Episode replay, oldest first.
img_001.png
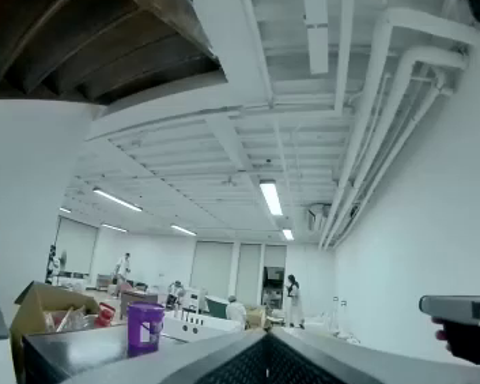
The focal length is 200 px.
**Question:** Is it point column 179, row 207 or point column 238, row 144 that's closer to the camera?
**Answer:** Of point column 179, row 207 and point column 238, row 144, the shallower in depth is point column 238, row 144.

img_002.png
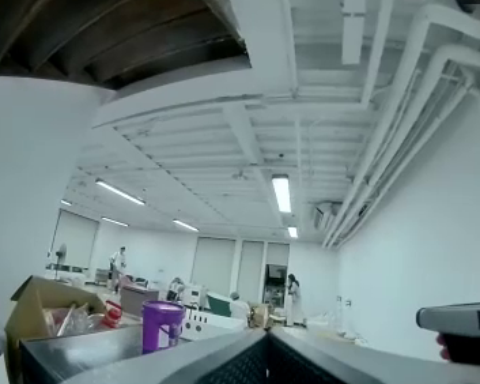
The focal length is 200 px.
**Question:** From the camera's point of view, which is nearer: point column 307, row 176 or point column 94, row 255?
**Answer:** Looking at point column 307, row 176 and point column 94, row 255, the camera sits closer to point column 307, row 176.

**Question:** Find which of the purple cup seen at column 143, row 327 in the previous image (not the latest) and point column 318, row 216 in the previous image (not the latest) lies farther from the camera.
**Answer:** From the camera's viewpoint, the farther of the purple cup seen at column 143, row 327 in the previous image (not the latest) and point column 318, row 216 in the previous image (not the latest) is point column 318, row 216 in the previous image (not the latest).

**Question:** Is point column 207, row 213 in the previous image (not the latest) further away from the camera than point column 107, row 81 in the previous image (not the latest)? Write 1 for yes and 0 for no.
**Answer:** 1

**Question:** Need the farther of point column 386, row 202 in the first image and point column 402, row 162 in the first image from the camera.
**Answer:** Ranking point column 386, row 202 in the first image and point column 402, row 162 in the first image by depth, the farther comes out as point column 386, row 202 in the first image.

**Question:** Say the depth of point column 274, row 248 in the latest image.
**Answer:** The distance from the camera to point column 274, row 248 in the latest image is 4.87 meters.

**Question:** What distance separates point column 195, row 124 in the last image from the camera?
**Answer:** Point column 195, row 124 in the last image is at a depth of 2.29 meters.

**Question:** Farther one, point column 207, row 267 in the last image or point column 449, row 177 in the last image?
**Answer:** Between point column 207, row 267 in the last image and point column 449, row 177 in the last image, the one lying at greater depth is point column 207, row 267 in the last image.

